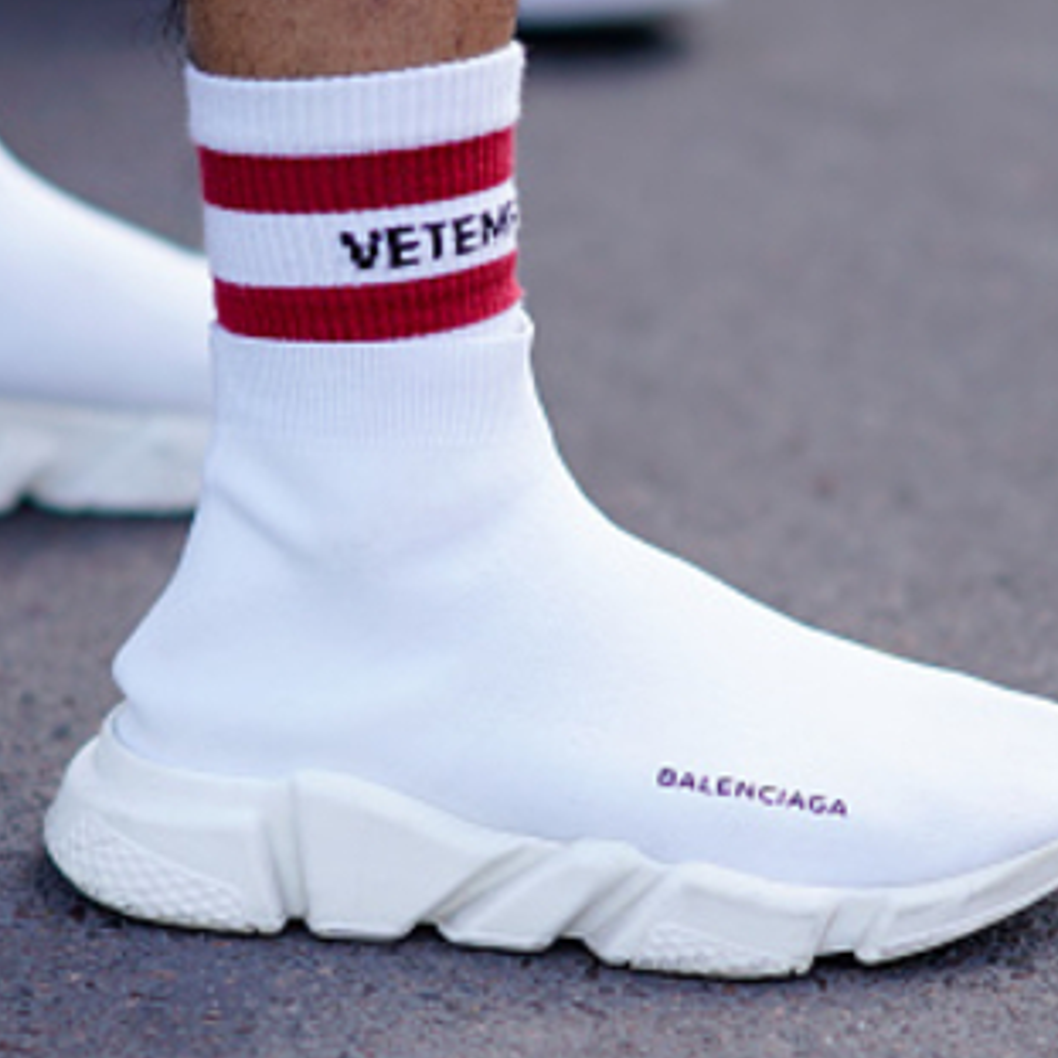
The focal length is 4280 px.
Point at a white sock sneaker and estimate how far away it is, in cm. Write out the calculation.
Position in the image: (508, 624)
Edge pixels: (202, 144), (906, 950)
Size in the image = √((906 − 202)² + (950 − 144)²) = 1070 px
True size ≈ 29.9 cm
Distance = focal length × true size / size in the image = 4280 × 29.9 / 1070 = 119.6 cm
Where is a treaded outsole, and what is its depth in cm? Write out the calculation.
Position in the image: (484, 875)
Edge pixels: (45, 835), (1056, 886)
Size in the image = √((1056 − 45)² + (886 − 835)²) = 1012 px
True size ≈ 28.3 cm
Distance = focal length × true size / size in the image = 4280 × 28.3 / 1012 = 119.7 cm
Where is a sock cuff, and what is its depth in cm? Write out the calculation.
Position in the image: (358, 107)
Edge pixels: (192, 124), (522, 93)
Size in the image = √((522 − 192)² + (124 − 93)²) = 331 px
True size ≈ 8.9 cm
Distance = focal length × true size / size in the image = 4280 × 8.9 / 331 = 115.1 cm
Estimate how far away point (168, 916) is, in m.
1.206
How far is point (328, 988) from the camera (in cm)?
118.2
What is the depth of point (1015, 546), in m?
1.463
